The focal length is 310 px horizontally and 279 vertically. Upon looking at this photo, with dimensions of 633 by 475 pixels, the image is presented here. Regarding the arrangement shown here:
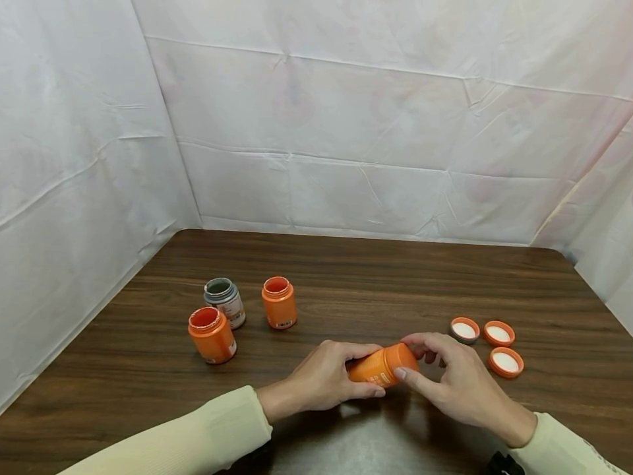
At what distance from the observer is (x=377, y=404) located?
0.444 metres

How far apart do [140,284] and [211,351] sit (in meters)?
0.299

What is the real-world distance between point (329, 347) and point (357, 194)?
0.422m

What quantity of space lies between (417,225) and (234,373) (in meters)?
0.525

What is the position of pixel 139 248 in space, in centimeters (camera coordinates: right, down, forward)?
(-37.7, 2.5, 72.0)

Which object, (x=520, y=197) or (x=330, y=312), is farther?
(x=520, y=197)

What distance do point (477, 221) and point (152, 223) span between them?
2.504ft

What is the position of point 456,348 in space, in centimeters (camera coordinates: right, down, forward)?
(17.1, 15.1, 35.7)

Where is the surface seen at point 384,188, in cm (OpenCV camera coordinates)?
(15.7, -12.4, 69.1)

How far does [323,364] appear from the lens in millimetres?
385

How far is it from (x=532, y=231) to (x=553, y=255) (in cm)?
8.3

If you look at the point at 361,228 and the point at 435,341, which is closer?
the point at 435,341

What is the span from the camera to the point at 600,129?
0.543 meters

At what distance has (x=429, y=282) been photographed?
2.101 feet

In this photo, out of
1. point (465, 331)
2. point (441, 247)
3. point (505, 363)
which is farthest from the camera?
point (441, 247)

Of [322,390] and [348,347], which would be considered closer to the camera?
[322,390]

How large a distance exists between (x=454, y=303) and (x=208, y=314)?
0.448m

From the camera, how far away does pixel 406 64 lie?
521 mm

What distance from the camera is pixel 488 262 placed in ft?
2.245

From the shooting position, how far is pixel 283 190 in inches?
29.05

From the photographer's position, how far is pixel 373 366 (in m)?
0.412

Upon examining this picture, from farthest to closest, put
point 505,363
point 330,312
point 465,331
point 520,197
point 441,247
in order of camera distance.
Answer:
1. point 441,247
2. point 520,197
3. point 330,312
4. point 465,331
5. point 505,363

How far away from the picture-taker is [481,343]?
1.691 ft
